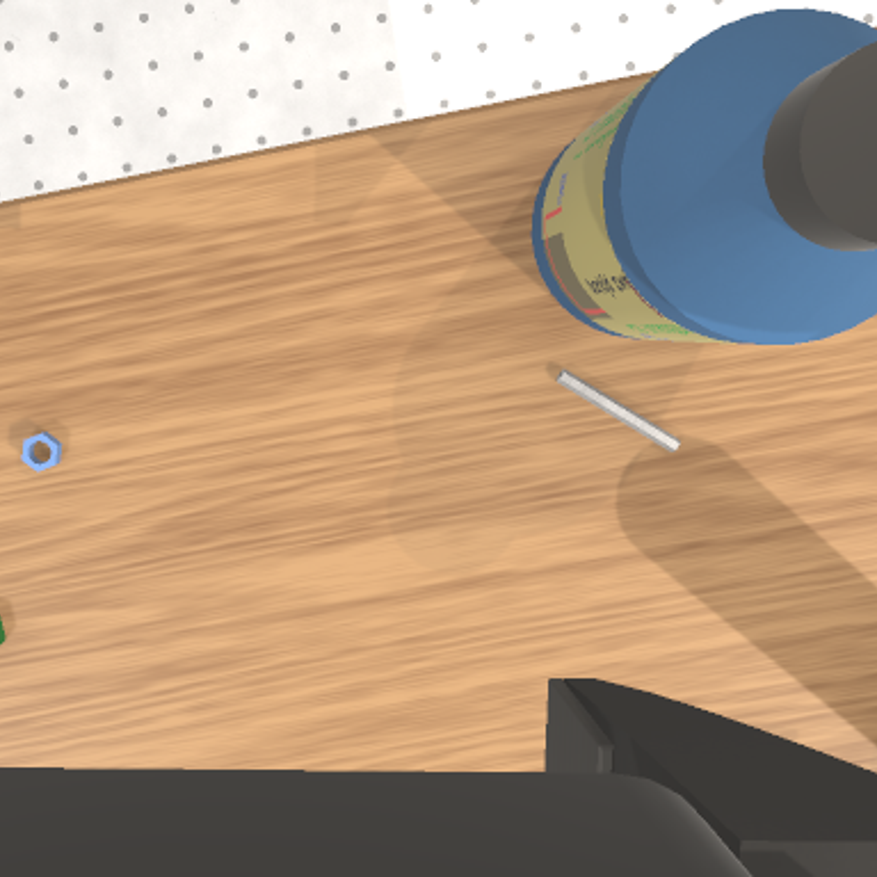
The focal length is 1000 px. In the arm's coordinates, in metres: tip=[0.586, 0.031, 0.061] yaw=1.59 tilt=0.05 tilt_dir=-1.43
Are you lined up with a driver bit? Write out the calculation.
Driver bit: at (617, 409)
Where the gripper would land: (273, 551)
Offset right in the picture ≈ 0.095 m
Offset up in the picture ≈ 0.043 m
Picture right, in the arm's axes = (cos(yaw), sin(yaw)) = (cos(1.59), sin(1.59)) = (-0.019, 1.000)
Picture up, in the arm's axes = (-sin(yaw), cos(yaw)) = (-1.000, -0.019)
Move = offset right · picture right + offset up · picture up = 0.095 · (-0.019, 1.000) + 0.043 · (-1.000, -0.019) = (-0.045, 0.094) m
Goal = tip + move = (0.586, 0.031) + (-0.045, 0.094) = (0.541, 0.125) m
Length of the move = √((-0.045)² + 0.094²) = 0.104 m
Lined up (within 0.02 m)? 0.104 ≥ 0.02, so no
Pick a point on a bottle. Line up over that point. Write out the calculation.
Bottle: at (734, 190)
Where the gripper would land: (273, 551)
Offset right in the picture ≈ 0.084 m
Offset up in the picture ≈ 0.088 m
Picture right, in the arm's axes = (cos(yaw), sin(yaw)) = (cos(1.59), sin(1.59)) = (-0.019, 1.000)
Picture up, in the arm's axes = (-sin(yaw), cos(yaw)) = (-1.000, -0.019)
Move = offset right · picture right + offset up · picture up = 0.084 · (-0.019, 1.000) + 0.088 · (-1.000, -0.019) = (-0.090, 0.082) m
Goal = tip + move = (0.586, 0.031) + (-0.090, 0.082) = (0.496, 0.113) m
Length of the move = √((-0.090)² + 0.082²) = 0.122 m
Lined up to begin with (within 0.02 m)? 0.122 ≥ 0.02, so no
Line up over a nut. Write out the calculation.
Nut: at (30, 451)
Where the gripper would land: (273, 551)
Offset right in the picture ≈ -0.068 m
Offset up in the picture ≈ 0.028 m
Picture right, in the arm's axes = (cos(yaw), sin(yaw)) = (cos(1.59), sin(1.59)) = (-0.019, 1.000)
Picture up, in the arm's axes = (-sin(yaw), cos(yaw)) = (-1.000, -0.019)
Move = offset right · picture right + offset up · picture up = -0.068 · (-0.019, 1.000) + 0.028 · (-1.000, -0.019) = (-0.027, -0.069) m
Goal = tip + move = (0.586, 0.031) + (-0.027, -0.069) = (0.559, -0.038) m
Length of the move = √((-0.027)² + (-0.069)²) = 0.074 m
Lined up to begin with (within 0.02 m)? 0.074 ≥ 0.02, so no
